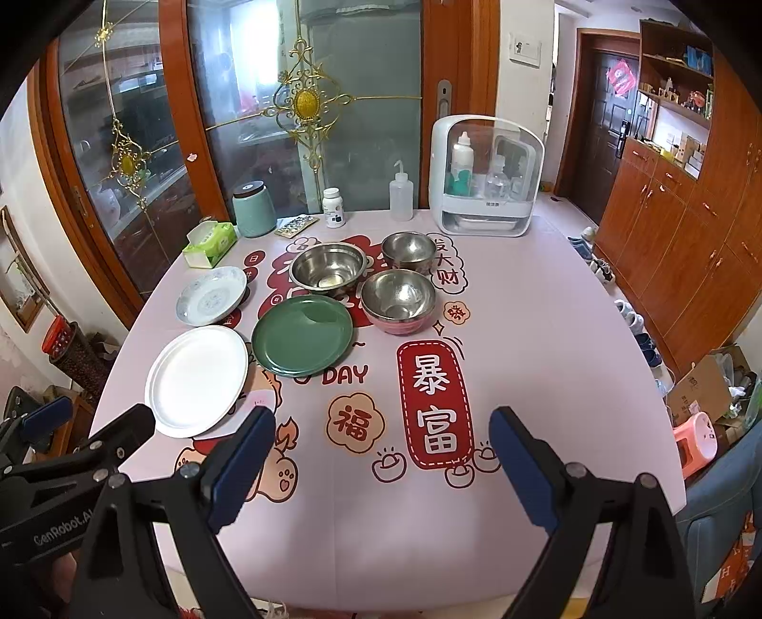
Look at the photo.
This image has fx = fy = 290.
Query: For a two-finger grasp, how wide is the pink-sided steel bowl? Round it. Write numbers in words.
Result: Twelve centimetres.
Query: The pink-sided steel bowl is how far from the camera? Round it. Write numbers in words.
Result: Forty-nine centimetres.
Query: Find the depth of the green tissue box. Round it. Write numbers in words.
Result: Sixty-three centimetres.
Query: Report the depth value at the white plate seen at (210, 297). Round it. Write numbers in words.
Result: Fifty-six centimetres.
